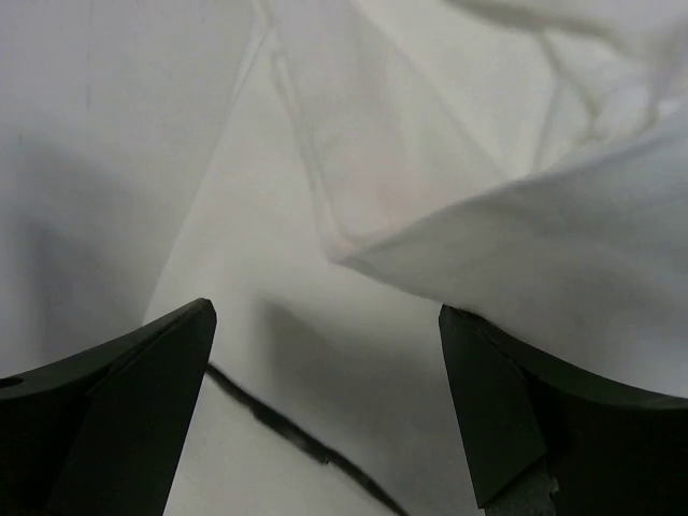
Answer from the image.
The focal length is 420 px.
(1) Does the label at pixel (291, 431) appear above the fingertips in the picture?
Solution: no
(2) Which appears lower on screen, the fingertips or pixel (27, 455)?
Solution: pixel (27, 455)
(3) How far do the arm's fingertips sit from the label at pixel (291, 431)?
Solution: approx. 79 mm
